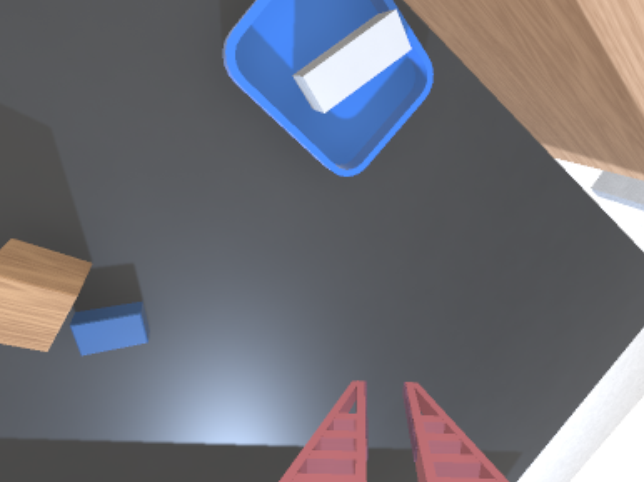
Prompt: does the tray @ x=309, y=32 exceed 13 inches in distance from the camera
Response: no

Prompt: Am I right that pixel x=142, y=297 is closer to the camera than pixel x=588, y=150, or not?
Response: yes

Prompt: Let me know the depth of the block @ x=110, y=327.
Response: 10.9 inches

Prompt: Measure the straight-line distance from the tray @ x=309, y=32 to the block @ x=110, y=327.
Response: 10.1 inches

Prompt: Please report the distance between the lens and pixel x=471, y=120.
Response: 12.7 inches

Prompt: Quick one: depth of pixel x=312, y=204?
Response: 12.1 inches

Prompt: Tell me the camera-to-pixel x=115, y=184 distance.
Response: 10.1 inches

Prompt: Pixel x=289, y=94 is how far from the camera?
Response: 10.3 inches

